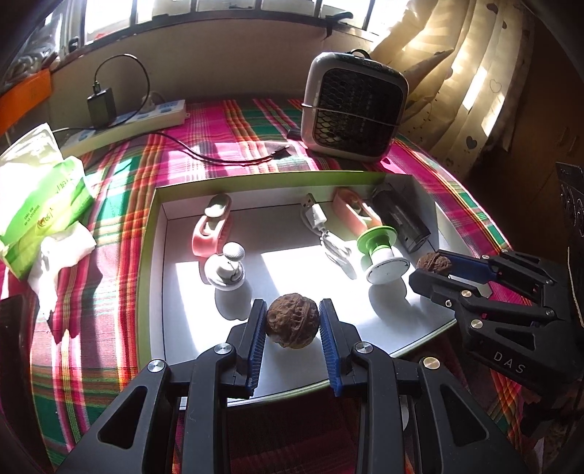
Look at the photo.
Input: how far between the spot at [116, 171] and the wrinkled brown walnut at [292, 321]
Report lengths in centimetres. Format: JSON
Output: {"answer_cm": 27}
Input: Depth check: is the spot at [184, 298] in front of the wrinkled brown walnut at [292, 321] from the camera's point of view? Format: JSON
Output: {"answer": false}
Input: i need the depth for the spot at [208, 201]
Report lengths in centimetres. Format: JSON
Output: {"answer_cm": 17}
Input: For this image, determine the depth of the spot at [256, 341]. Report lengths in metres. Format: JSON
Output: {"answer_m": 0.09}
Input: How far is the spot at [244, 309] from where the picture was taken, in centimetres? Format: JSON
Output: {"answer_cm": 14}
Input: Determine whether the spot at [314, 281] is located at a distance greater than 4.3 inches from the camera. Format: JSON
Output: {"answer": true}
